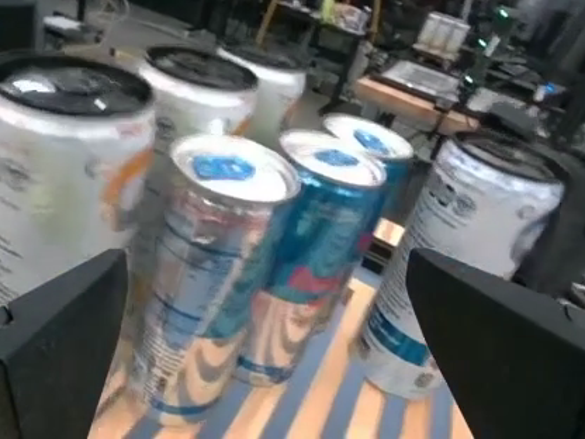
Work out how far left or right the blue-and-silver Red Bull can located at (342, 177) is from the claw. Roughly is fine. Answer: 4 cm right
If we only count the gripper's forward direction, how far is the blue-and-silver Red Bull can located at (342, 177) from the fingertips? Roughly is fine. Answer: 9 cm
